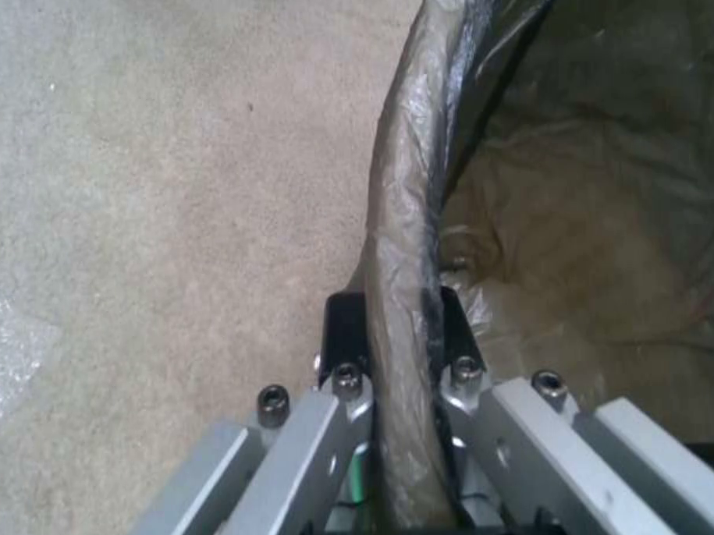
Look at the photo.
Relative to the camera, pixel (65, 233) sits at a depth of 254 mm.
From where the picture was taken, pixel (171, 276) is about 270 mm away.
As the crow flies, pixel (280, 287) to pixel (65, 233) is 147 mm.
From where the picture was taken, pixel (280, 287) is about 299 mm away.
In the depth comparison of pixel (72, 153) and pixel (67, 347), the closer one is pixel (67, 347).
